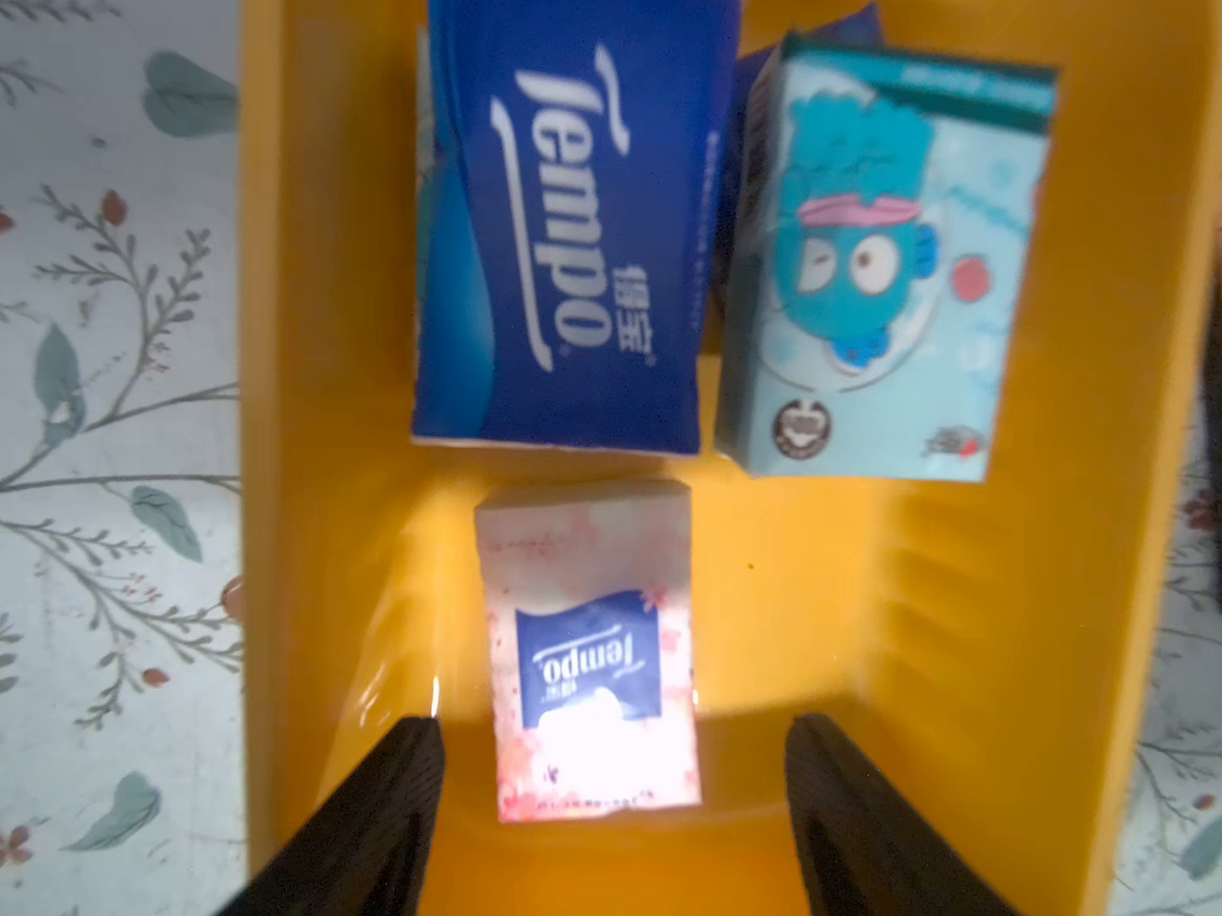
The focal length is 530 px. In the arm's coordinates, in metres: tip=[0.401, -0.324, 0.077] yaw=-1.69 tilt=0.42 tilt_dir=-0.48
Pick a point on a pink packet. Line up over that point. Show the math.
Pink packet: pixel (582, 552)
Where the gripper would land: (587, 668)
Gap right in the picture ≈ -0.001 m
Gap up in the picture ≈ 0.026 m
Picture right, in the arm's axes = (cos(yaw), sin(yaw)) = (cos(-1.69), sin(-1.69)) = (-0.119, -0.993)
Picture up, in the arm's axes = (-sin(yaw), cos(yaw)) = (0.993, -0.119)
Move = gap right × picture right + gap up × picture up = -0.001 × (-0.119, -0.993) + 0.026 × (0.993, -0.119) = (0.026, -0.002) m
New position = tip + move = (0.401, -0.324) + (0.026, -0.002) = (0.427, -0.326) m
Distance to move = √(0.026² + (-0.002)²) = 0.026 m
Already lined up (within 0.02 m)? 0.026 ≥ 0.02, so no
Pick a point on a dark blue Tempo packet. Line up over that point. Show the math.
Dark blue Tempo packet: pixel (582, 64)
Where the gripper would land: (587, 668)
Gap right in the picture ≈ -0.005 m
Gap up in the picture ≈ 0.106 m
Picture right, in the arm's axes = (cos(yaw), sin(yaw)) = (cos(-1.69), sin(-1.69)) = (-0.119, -0.993)
Picture up, in the arm's axes = (-sin(yaw), cos(yaw)) = (0.993, -0.119)
Move = gap right × picture right + gap up × picture up = -0.005 × (-0.119, -0.993) + 0.106 × (0.993, -0.119) = (0.106, -0.008) m
New position = tip + move = (0.401, -0.324) + (0.106, -0.008) = (0.507, -0.332) m
Distance to move = √(0.106² + (-0.008)²) = 0.106 m
Already lined up (within 0.02 m)? 0.106 ≥ 0.02, so no
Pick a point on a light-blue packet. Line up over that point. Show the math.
Light-blue packet: pixel (899, 147)
Where the gripper would land: (587, 668)
Gap right in the picture ≈ 0.050 m
Gap up in the picture ≈ 0.098 m
Picture right, in the arm's axes = (cos(yaw), sin(yaw)) = (cos(-1.69), sin(-1.69)) = (-0.119, -0.993)
Picture up, in the arm's axes = (-sin(yaw), cos(yaw)) = (0.993, -0.119)
Move = gap right × picture right + gap up × picture up = 0.050 × (-0.119, -0.993) + 0.098 × (0.993, -0.119) = (0.091, -0.061) m
New position = tip + move = (0.401, -0.324) + (0.091, -0.061) = (0.492, -0.385) m
Distance to move = √(0.091² + (-0.061)²) = 0.110 m
Already lined up (within 0.02 m)? 0.110 ≥ 0.02, so no
